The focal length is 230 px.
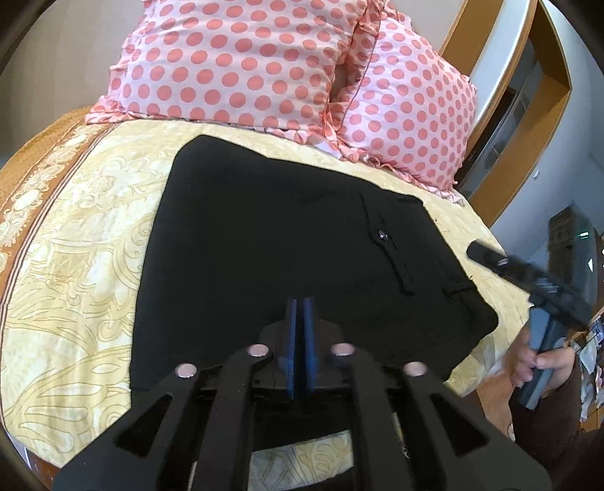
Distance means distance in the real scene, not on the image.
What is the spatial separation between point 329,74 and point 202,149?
0.324m

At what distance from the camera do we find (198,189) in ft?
0.595

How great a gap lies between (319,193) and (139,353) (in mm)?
211

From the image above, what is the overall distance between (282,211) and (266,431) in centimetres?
16.9

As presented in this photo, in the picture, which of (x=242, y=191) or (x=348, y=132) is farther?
(x=348, y=132)

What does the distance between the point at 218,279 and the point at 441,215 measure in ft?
1.504

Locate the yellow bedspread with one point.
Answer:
[76,264]

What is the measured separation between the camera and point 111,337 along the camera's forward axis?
9.7 cm

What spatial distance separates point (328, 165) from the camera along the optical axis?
0.361m

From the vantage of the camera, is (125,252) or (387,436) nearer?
(387,436)

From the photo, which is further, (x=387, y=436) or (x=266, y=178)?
(x=266, y=178)

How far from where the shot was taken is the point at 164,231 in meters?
0.149

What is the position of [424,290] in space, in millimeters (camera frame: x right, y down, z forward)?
(117, 42, 198)

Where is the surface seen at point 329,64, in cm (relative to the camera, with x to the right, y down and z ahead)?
(5.5, -35.2, 34.5)

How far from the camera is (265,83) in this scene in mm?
320

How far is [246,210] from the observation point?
189 mm

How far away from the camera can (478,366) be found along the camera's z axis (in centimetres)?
17.8

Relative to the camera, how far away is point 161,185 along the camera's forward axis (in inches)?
7.76
